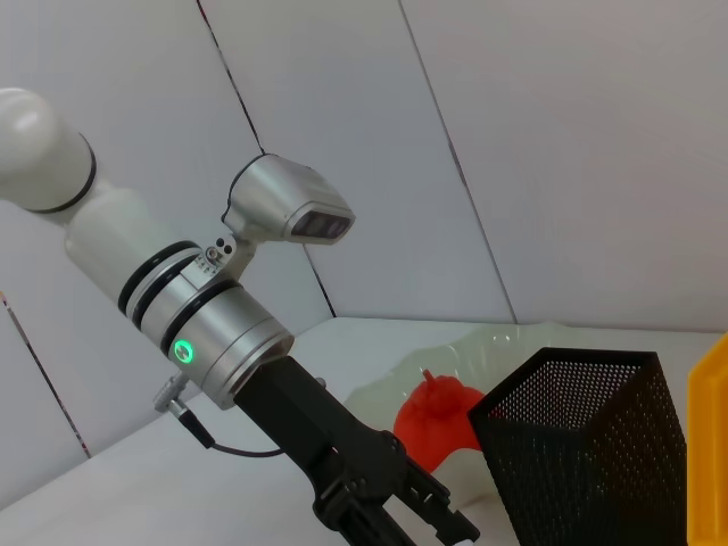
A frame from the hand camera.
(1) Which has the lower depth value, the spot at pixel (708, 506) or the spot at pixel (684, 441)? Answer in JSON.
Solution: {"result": "spot at pixel (708, 506)"}
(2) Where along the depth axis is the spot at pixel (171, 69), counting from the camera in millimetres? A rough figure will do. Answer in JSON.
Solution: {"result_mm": 970}
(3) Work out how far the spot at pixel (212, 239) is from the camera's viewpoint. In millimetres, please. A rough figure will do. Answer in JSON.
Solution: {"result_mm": 1006}
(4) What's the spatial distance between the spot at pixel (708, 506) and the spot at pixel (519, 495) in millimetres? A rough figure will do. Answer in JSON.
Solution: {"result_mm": 101}
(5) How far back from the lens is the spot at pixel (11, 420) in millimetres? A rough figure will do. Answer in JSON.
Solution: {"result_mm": 885}
